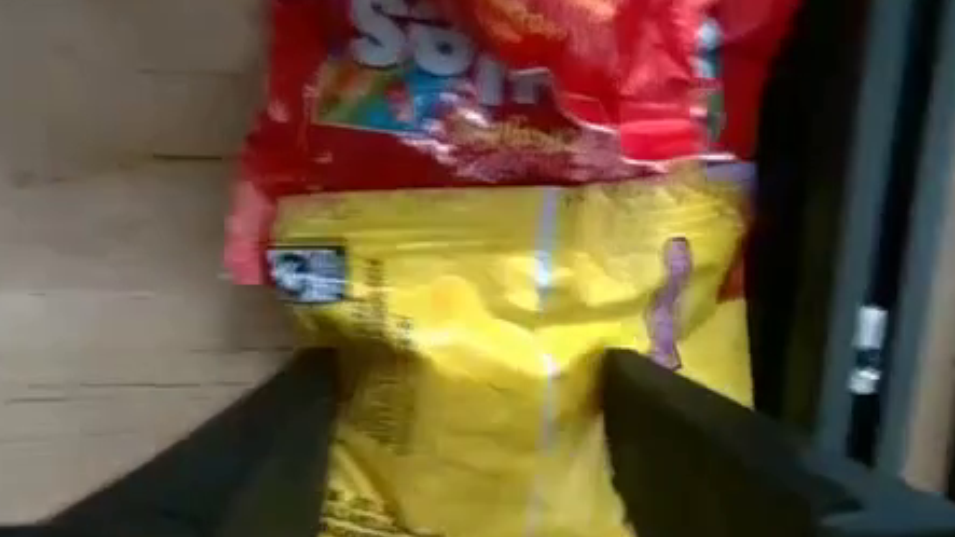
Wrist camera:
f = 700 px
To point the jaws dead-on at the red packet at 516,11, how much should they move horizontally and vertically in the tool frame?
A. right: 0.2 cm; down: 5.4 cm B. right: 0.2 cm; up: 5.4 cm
B
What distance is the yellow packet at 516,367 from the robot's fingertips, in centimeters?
1.3 cm
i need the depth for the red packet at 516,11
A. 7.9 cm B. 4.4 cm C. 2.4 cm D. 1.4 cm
A
